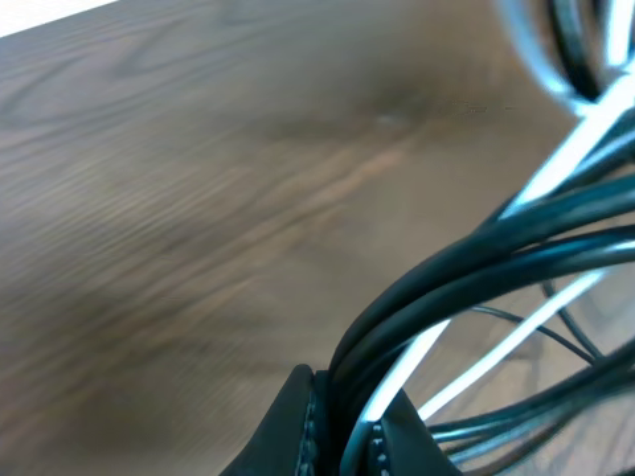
The estimated depth of the surface at (564, 117) from the camera is 47.0 centimeters.
The z-distance from the camera to the surface at (143, 228) is 33.0 centimeters.
The surface at (605, 438) is at a depth of 28.2 centimeters.
The range from the camera to the surface at (371, 201) is 36.9 centimeters.
Seen from the camera, the surface at (160, 136) lies at a depth of 37.9 centimeters.
The distance from the camera to the surface at (450, 393) is 28.7 centimeters.
The camera is separated from the surface at (438, 138) by 42.3 centimeters.
